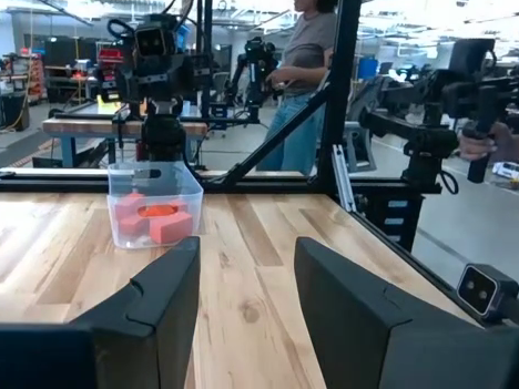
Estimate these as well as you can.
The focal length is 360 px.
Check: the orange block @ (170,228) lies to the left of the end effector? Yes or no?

Yes

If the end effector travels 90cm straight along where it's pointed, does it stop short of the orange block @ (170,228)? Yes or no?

No

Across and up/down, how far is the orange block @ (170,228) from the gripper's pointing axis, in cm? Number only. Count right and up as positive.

(-8.8, -18.0)

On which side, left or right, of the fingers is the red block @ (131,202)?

left

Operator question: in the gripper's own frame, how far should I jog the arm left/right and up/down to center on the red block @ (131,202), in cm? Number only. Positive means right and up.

(-14.0, -13.4)

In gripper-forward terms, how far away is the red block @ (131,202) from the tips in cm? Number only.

38.5

